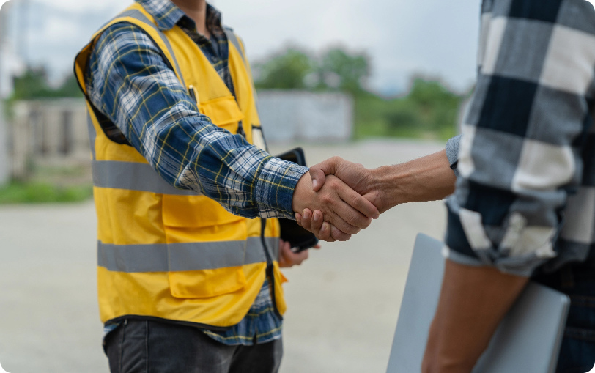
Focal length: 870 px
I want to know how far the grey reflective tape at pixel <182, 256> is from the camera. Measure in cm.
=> The grey reflective tape at pixel <182, 256> sits about 172.5 centimetres away.
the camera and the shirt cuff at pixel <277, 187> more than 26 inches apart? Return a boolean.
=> True
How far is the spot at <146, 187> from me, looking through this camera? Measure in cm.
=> The camera is 171.4 centimetres from the spot at <146, 187>.
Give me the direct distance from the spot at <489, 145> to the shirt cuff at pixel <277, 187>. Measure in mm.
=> The distance is about 550 millimetres.
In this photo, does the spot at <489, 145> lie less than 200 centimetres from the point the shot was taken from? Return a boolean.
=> True
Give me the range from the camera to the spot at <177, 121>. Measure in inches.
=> Its depth is about 63.4 inches.
